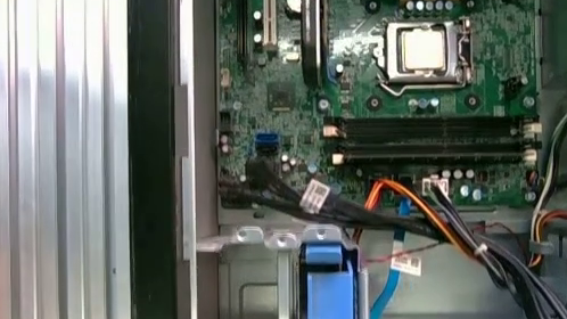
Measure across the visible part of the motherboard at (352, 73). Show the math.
Physical span ≈ 24.2 cm
Endpoints: (219, 73), (535, 73)
Span in pixels = 535 − 219 = 316 px
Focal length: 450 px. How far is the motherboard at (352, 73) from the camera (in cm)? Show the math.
Depth = focal length × physical span / span in pixels = 450 × 24.2 / 316 = 34.5 cm
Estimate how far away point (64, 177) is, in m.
0.369
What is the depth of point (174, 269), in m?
0.192
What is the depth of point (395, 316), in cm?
36.4
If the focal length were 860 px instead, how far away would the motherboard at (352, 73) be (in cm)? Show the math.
Depth = focal length × physical span / span in pixels = 860 × 24.2 / 316 = 65.9 cm
